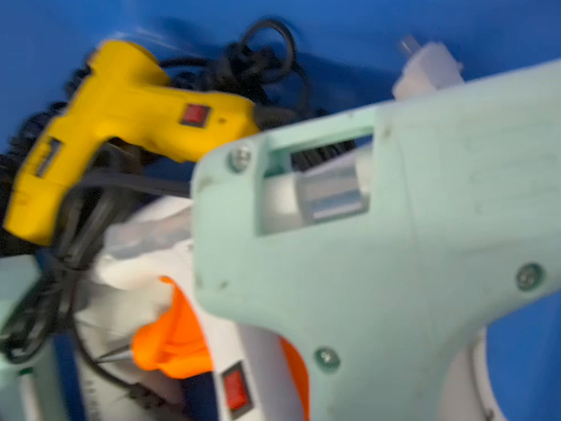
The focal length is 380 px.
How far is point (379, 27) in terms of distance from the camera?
6.46 inches

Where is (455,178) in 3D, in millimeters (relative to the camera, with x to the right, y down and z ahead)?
(33, -6, 68)

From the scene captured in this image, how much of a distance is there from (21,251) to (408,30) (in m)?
0.214

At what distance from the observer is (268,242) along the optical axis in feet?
0.247

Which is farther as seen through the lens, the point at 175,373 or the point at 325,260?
the point at 175,373

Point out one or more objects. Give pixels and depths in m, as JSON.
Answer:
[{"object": "mint-green hot melt glue gun", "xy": [470, 220], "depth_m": 0.066}]

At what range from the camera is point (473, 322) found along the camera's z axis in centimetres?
6.6

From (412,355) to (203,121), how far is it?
0.488 feet

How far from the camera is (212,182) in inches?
3.21

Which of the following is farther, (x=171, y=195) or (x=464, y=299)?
(x=171, y=195)

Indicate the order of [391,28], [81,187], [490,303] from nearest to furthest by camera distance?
[490,303]
[391,28]
[81,187]

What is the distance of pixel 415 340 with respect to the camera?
69mm

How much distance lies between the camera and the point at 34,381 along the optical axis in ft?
0.650

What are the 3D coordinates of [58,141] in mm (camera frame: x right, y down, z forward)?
(-110, -32, 223)

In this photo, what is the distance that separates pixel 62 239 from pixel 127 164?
0.133 ft

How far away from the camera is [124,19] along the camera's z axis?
0.845 ft

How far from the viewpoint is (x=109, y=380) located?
19.2 cm
